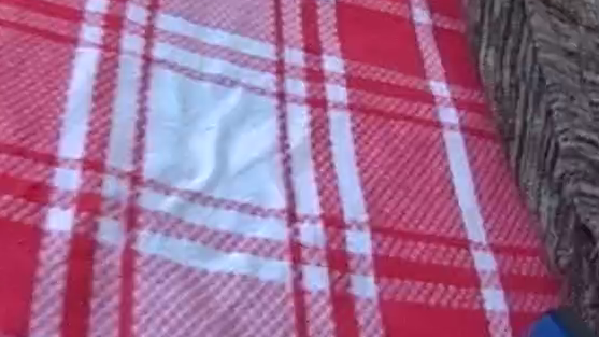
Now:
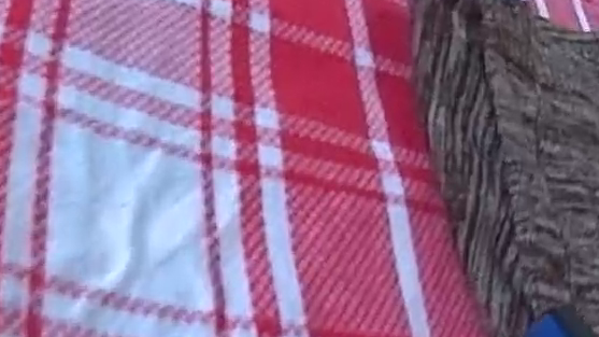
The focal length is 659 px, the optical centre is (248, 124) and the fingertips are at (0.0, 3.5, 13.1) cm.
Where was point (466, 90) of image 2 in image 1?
[512, 33]
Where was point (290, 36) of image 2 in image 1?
[353, 1]
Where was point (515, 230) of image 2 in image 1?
[558, 142]
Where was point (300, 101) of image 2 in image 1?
[363, 51]
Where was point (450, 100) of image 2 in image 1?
[498, 42]
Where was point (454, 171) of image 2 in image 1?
[503, 100]
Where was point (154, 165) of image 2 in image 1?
[235, 100]
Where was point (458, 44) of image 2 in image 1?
out of view
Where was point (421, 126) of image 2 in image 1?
[473, 67]
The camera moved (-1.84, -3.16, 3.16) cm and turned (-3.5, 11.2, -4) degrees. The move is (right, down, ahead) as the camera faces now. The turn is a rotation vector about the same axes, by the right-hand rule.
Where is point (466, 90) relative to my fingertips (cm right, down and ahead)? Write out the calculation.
Match in image 1: (512, 33)
Lens distortion: too large to triangulate
Depth ≈ 21.0 cm
Right of the camera ≈ 7.2 cm
Down from the camera ≈ -1.1 cm
From the fingertips = (right, down, depth) − fingertips = (7.2, -1.1, 21.0) − (0.0, 3.5, 13.1) = (7.2, -4.6, 7.9) cm
Between the fingers? no
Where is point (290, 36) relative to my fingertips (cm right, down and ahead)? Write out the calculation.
Match in image 1: (353, 1)
Lens distortion: small
With the camera's turn undone = (353, 1) rotated by (3.5, -11.2, 4) degrees = (234, -36)
Parallax in y = -36 − 36 = -72 px
Pixels from centre = -36 − 124 = -160 px
Depth = (focal length × move down − pixels from centre × move ahead) ÷ parallax = (659 × (-3.16) − (-160) × 3.16) ÷ (-72) = (-2082.44 − (-505.6)) ÷ (-72) = -1576.84 ÷ (-72) = 21.9 cm
Right of the camera = (x − centre x) × depth ÷ focal length = (290 − 248) × 21.9 ÷ 659 = 1.4 cm
Down from the camera = (y − centre y) × depth ÷ focal length = (36 − 124) × 21.9 ÷ 659 = -2.9 cm
From the fingertips = (right, down, depth) − fingertips = (1.4, -2.9, 21.9) − (0.0, 3.5, 13.1) = (1.4, -6.4, 8.8) cm
Between the fingers? no
